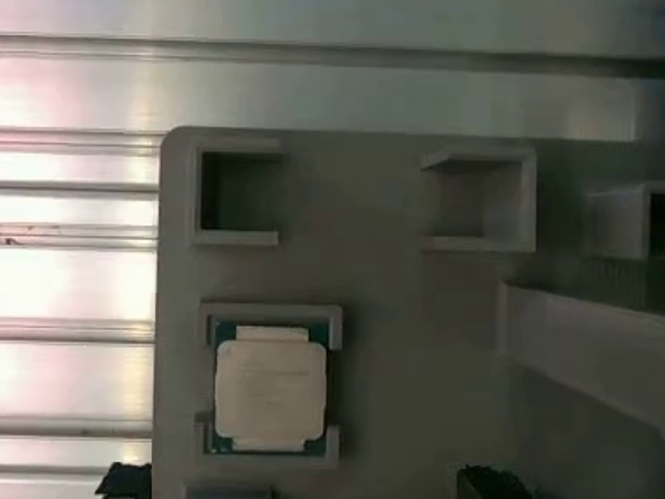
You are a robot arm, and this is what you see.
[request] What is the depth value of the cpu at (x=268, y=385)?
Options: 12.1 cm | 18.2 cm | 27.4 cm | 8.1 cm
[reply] 27.4 cm
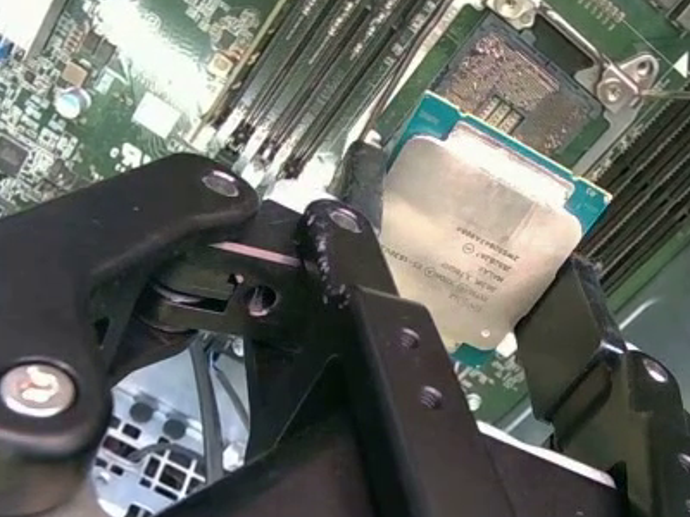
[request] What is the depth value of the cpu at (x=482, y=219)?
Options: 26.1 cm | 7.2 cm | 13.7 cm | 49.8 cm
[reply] 13.7 cm
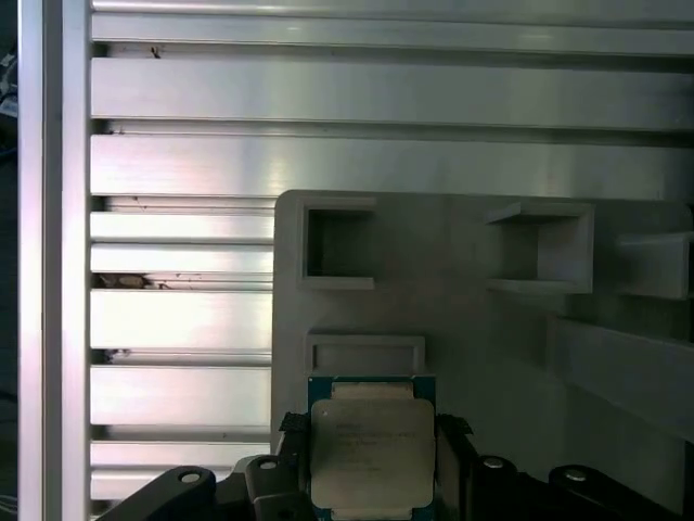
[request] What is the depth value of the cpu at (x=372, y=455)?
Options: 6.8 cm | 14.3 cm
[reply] 14.3 cm
